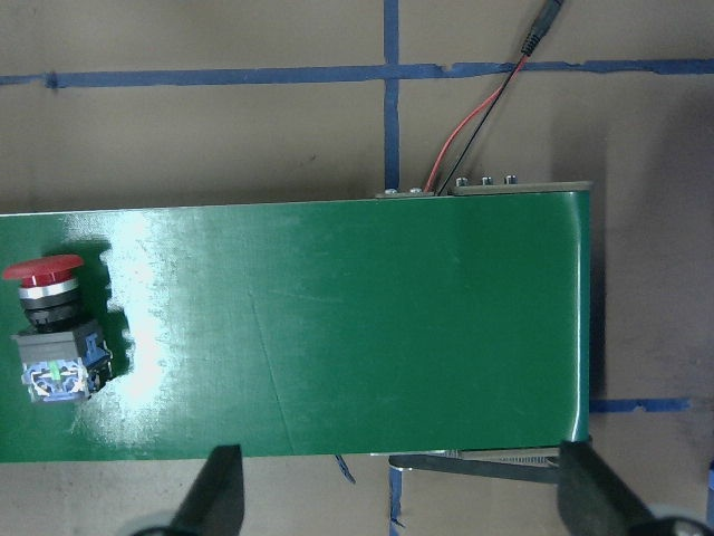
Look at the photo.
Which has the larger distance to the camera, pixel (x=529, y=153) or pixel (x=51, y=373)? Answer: Pixel (x=529, y=153).
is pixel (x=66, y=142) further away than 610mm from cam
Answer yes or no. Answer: No
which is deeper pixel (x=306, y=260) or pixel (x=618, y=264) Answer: Pixel (x=618, y=264) is further.
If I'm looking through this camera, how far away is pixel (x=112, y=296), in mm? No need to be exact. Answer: Maybe 303mm.
